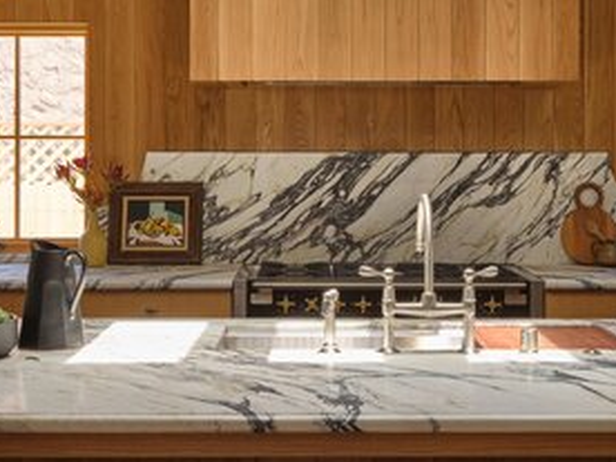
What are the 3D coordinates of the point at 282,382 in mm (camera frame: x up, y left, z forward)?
(-298, 50, 2255)

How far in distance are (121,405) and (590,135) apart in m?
3.46

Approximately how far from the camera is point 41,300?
2664 mm

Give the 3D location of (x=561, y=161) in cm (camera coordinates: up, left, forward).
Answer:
(31, -112, 504)

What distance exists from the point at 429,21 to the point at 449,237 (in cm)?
97

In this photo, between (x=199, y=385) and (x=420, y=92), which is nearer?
(x=199, y=385)

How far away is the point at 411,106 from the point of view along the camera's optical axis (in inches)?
199

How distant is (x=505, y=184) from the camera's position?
16.6ft

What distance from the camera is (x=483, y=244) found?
505 cm

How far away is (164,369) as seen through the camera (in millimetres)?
2412

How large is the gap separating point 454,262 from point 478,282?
2.15ft

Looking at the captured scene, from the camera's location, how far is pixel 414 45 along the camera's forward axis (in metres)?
4.68

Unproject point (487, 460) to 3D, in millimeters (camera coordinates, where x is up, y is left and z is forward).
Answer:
(-477, -373, 2375)

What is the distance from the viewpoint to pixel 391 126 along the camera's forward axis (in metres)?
5.05

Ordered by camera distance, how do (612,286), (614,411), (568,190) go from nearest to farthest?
(614,411)
(612,286)
(568,190)

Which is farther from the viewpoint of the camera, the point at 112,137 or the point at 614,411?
the point at 112,137

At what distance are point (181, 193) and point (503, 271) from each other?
143 centimetres

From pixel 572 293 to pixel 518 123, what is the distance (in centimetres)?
102

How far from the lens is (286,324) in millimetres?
3105

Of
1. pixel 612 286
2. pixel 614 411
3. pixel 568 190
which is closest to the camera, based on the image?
pixel 614 411

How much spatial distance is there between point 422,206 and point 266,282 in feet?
4.73

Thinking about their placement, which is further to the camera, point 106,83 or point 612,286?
point 106,83

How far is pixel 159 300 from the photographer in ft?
14.3
